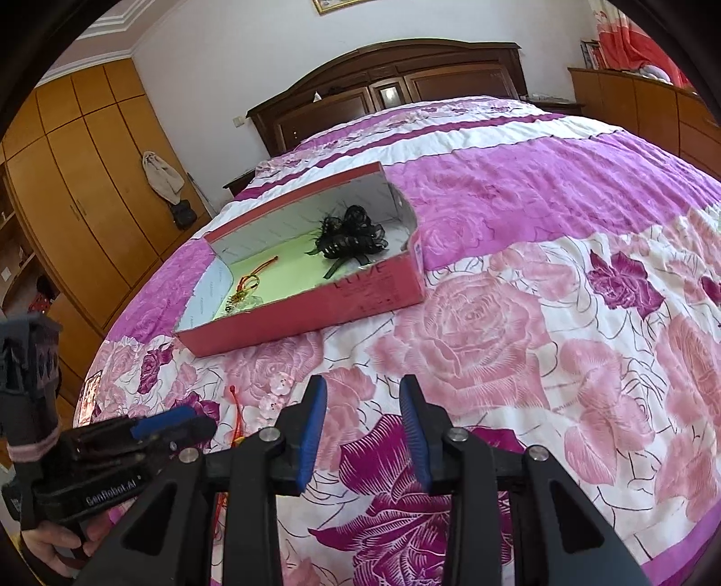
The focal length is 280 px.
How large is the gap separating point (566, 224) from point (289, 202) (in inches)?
12.88

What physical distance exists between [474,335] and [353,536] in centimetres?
14.8

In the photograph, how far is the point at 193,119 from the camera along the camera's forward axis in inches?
62.43

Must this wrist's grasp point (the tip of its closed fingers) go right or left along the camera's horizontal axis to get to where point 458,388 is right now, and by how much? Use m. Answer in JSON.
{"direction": "right", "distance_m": 0.058}

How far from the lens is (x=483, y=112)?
2.955ft

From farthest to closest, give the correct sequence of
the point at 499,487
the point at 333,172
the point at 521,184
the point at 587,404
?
the point at 333,172 > the point at 521,184 > the point at 587,404 > the point at 499,487

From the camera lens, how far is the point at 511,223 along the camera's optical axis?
0.814ft

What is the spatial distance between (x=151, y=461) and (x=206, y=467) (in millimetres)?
86

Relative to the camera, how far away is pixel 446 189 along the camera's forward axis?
35.5cm

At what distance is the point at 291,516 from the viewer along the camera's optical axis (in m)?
0.128

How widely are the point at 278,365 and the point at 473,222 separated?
0.809 ft

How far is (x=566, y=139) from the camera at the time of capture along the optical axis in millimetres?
419

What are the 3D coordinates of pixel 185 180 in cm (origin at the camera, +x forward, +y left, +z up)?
(193.6, 159.8, 120.9)

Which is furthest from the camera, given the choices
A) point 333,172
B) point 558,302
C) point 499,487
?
point 333,172

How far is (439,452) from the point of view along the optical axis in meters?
0.072

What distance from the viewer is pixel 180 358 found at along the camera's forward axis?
0.968 feet

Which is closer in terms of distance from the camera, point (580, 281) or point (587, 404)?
point (587, 404)

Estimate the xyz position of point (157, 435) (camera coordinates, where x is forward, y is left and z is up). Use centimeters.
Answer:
(12.7, 12.8, -7.6)

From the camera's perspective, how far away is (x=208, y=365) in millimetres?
271

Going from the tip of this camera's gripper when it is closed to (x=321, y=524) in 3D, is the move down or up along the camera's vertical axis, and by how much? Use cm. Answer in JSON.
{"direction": "down", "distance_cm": 8.1}

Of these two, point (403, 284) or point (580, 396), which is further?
point (403, 284)

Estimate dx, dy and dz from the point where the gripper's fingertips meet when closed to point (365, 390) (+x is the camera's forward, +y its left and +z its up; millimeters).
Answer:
(55, -2, -16)

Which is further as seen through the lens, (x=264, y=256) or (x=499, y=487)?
(x=264, y=256)

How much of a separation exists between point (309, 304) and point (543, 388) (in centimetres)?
18.3

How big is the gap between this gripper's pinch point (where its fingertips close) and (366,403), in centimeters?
5.2

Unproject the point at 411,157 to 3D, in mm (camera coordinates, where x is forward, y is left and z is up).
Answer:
(565, -117, 364)

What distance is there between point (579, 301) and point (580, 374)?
68mm
